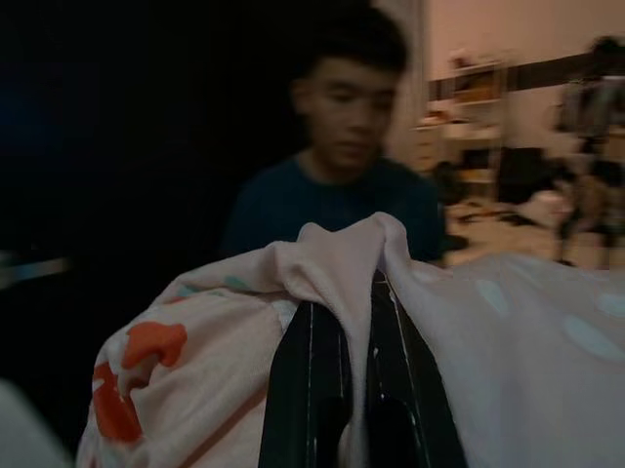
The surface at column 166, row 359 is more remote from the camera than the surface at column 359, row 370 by 3.9 cm.
